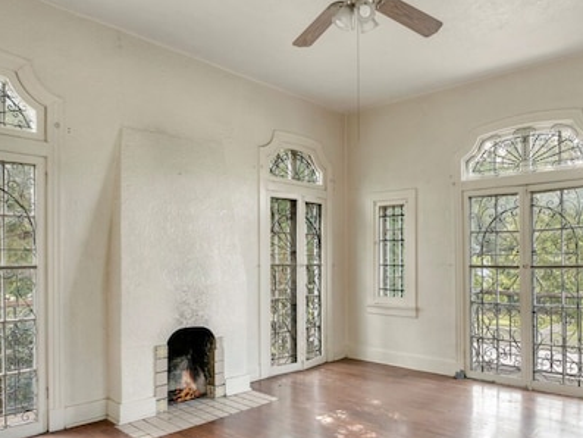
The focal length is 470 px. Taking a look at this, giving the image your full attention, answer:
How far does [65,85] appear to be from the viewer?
4.13 meters

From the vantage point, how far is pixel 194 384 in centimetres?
471

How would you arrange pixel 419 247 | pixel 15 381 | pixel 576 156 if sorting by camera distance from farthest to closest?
pixel 419 247
pixel 576 156
pixel 15 381

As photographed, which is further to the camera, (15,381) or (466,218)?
(466,218)

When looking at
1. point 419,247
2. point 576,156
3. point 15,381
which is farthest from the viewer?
point 419,247

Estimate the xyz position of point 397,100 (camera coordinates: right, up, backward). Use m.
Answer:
(1.36, 1.48, -6.03)

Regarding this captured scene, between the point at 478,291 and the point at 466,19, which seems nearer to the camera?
the point at 466,19

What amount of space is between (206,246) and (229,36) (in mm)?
1912

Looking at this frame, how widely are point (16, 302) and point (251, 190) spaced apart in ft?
8.19

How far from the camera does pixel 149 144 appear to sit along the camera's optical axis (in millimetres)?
4386

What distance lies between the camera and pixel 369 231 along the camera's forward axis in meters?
6.16

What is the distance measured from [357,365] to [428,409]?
1807mm

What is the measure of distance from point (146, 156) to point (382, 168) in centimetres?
303

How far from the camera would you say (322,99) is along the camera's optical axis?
19.9ft

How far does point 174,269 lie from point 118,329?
27.3 inches

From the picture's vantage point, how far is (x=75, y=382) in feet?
12.9

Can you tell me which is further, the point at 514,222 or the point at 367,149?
the point at 367,149

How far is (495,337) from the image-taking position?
4.91 m

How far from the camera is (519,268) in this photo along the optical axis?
476cm

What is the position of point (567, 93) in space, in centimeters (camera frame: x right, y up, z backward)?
(277, 125, -459)

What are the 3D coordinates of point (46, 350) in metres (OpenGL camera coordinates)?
(-1.92, -1.05, -3.82)

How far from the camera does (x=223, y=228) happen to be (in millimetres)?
4754

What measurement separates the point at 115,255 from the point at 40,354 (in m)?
0.96
